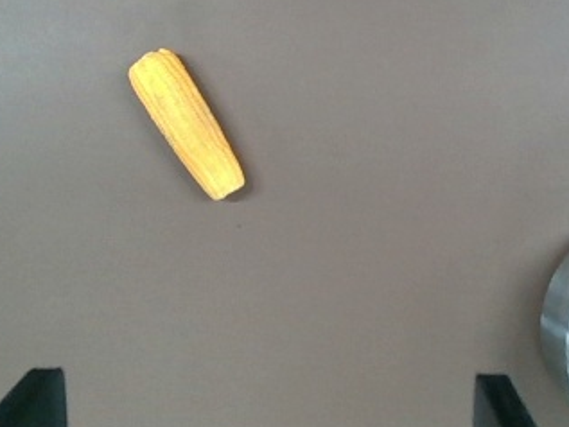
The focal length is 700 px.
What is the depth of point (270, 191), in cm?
69.7
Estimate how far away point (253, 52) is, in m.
0.691
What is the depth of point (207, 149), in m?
0.660
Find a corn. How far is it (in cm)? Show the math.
Position in the image: (164, 85)
Opposite edges: (145, 54), (227, 194)
Span in pixels = sqrt((227 - 145)**2 + (194 - 54)**2) = 162 px
Physical span ~ 15.3 cm
Depth = focal length * physical span / span in pixels = 700 * 15.3 / 162 = 66.1 cm
